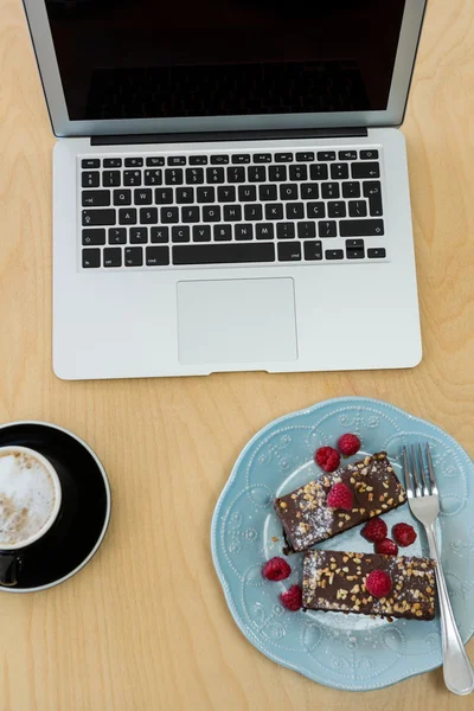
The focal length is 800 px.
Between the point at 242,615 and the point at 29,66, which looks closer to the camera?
the point at 242,615

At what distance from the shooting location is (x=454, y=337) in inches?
39.4

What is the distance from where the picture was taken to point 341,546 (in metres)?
0.94

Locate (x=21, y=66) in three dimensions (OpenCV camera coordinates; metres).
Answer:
(-0.29, -0.39, 1.08)

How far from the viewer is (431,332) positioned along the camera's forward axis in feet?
3.29

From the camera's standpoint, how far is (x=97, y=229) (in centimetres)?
98

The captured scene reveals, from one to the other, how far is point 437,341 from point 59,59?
561mm

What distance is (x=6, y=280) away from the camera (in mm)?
1006

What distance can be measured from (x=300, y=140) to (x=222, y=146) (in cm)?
10

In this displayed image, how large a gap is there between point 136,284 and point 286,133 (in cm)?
27

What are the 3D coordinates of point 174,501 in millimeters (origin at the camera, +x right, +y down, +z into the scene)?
(-74, 174, 954)

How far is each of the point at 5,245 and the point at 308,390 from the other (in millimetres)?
423

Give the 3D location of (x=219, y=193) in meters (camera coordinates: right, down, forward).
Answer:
(-0.02, -0.20, 1.00)

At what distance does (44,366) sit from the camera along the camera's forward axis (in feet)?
3.23

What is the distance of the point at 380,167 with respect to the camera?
1.01 meters

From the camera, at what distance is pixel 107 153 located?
1005 millimetres

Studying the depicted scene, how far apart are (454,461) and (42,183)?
2.03ft

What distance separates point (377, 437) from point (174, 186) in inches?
15.6

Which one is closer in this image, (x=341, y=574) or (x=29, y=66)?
(x=341, y=574)

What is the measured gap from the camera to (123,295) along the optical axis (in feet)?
3.19
